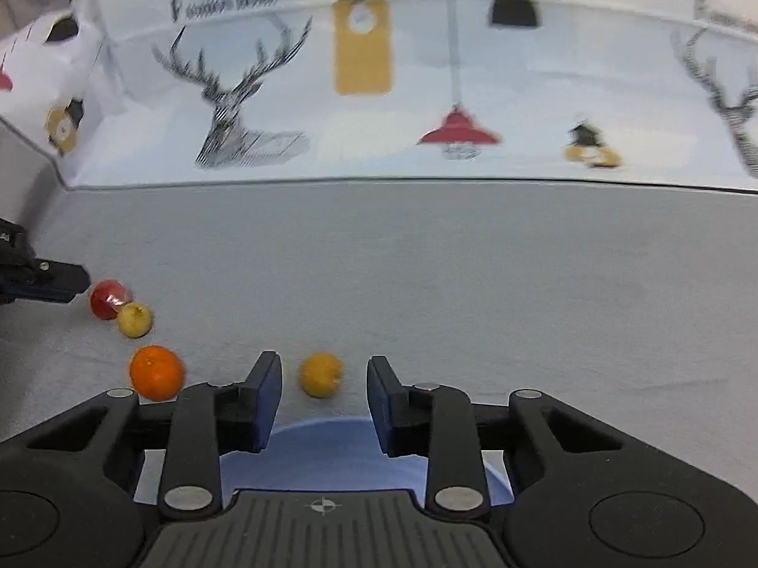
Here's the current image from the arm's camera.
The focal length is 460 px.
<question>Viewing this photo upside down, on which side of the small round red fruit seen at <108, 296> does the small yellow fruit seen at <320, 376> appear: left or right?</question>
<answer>Left.</answer>
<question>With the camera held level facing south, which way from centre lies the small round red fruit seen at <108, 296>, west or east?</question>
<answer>East.</answer>
